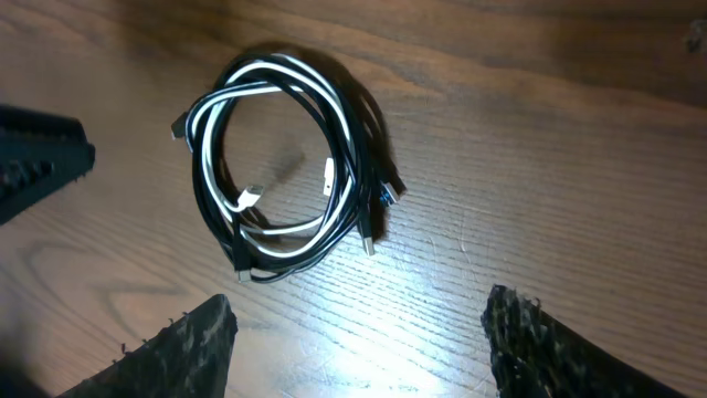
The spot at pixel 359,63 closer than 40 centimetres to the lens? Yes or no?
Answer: Yes.
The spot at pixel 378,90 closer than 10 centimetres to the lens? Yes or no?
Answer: No.
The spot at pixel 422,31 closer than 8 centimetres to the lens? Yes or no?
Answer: No.
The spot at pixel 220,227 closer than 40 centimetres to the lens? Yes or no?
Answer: Yes.
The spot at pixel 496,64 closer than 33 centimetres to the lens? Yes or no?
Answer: Yes.
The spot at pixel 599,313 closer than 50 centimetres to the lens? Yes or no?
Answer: Yes.
